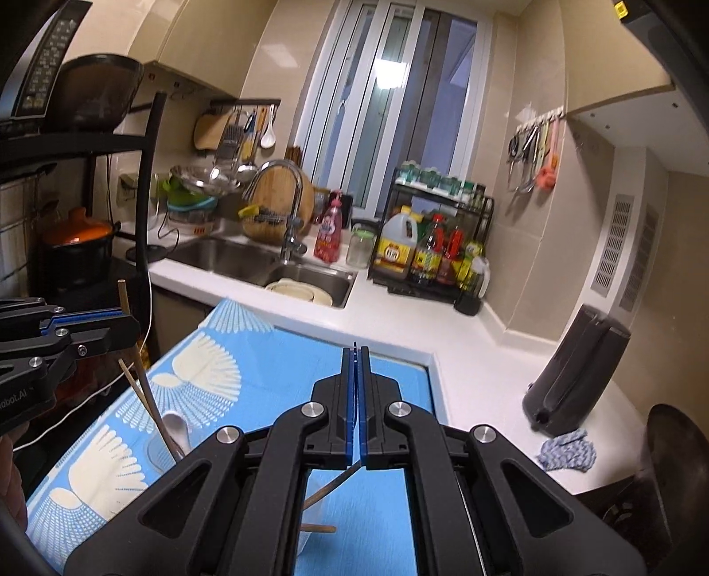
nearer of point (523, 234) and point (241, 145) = point (523, 234)
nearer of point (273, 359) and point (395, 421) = point (395, 421)
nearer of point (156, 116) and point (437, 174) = point (156, 116)
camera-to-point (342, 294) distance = 93 cm
